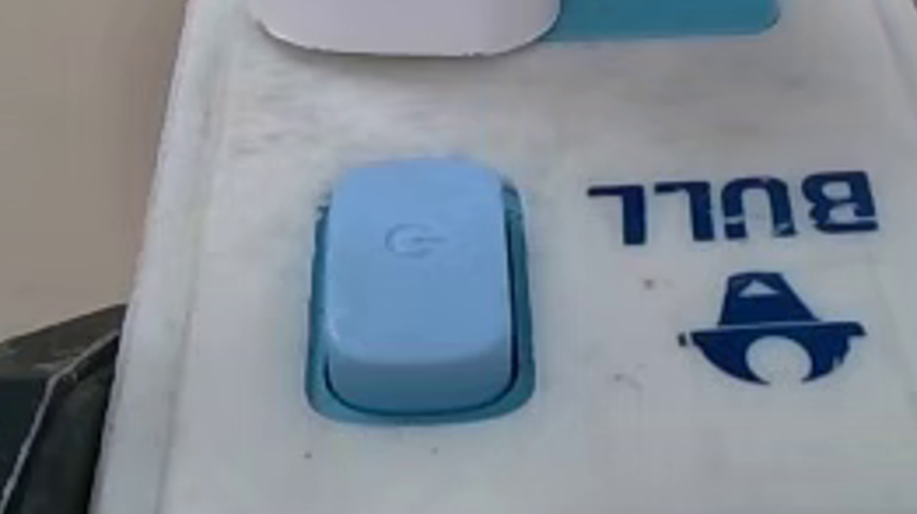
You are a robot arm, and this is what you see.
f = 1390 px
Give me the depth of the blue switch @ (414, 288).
around 77 mm
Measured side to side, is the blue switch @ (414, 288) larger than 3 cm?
no
